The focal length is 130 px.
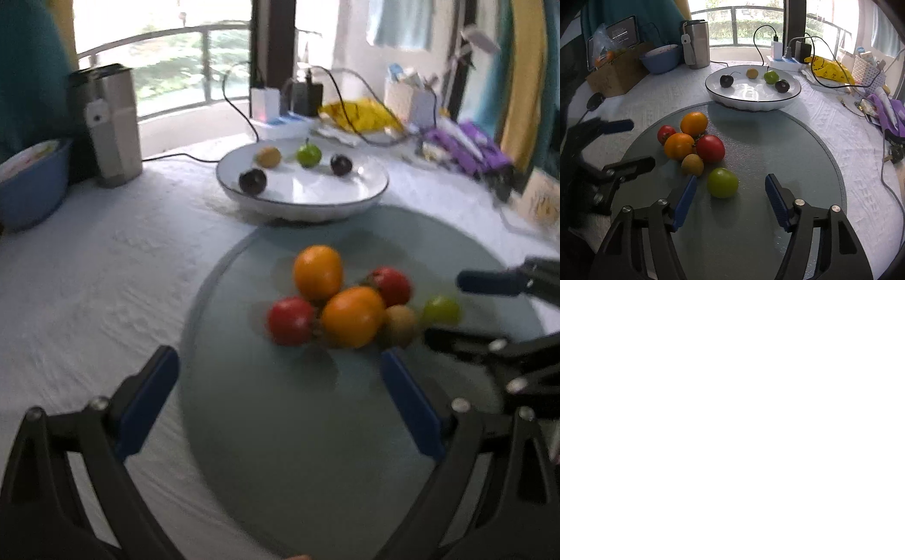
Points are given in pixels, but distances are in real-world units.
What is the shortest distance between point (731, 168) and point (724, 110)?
0.338ft

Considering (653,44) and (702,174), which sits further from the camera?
(653,44)

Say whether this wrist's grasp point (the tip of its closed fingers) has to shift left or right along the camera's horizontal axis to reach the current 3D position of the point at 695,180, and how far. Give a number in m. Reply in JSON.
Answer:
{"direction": "left", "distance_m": 0.032}

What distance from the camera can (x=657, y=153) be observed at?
6.49 inches

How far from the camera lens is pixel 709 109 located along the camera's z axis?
217 millimetres

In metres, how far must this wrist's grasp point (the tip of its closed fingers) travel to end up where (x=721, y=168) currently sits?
0.016

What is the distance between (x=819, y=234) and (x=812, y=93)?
0.266 m

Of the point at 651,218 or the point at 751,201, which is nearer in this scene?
the point at 651,218

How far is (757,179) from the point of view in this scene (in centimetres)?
13.4

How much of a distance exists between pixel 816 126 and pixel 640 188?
10.60 inches

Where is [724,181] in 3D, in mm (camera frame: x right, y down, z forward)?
(-5, 35, 112)

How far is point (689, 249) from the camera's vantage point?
0.295ft

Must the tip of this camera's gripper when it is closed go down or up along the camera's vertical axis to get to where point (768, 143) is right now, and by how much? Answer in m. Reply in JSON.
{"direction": "up", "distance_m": 0.033}

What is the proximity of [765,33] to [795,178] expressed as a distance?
1762 millimetres

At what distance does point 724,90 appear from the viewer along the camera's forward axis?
0.243m

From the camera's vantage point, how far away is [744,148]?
161 millimetres

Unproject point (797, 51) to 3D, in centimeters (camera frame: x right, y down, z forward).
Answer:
(20.3, -27.0, 29.5)

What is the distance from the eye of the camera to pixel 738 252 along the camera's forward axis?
0.087 metres

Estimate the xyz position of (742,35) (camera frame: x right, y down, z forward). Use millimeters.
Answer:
(173, -1427, 1380)

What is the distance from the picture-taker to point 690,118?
0.159m

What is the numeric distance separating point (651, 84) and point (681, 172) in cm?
33.2

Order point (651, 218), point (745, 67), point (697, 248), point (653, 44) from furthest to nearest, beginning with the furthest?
point (653, 44) → point (745, 67) → point (697, 248) → point (651, 218)

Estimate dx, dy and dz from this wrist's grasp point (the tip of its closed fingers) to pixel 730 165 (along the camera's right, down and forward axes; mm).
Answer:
(-1, -8, 18)

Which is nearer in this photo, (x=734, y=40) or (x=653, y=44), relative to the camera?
(x=653, y=44)

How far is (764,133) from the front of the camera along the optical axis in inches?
6.85

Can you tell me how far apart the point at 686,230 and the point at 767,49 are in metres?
1.945

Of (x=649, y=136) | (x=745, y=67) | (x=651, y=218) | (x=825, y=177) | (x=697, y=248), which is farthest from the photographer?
(x=745, y=67)
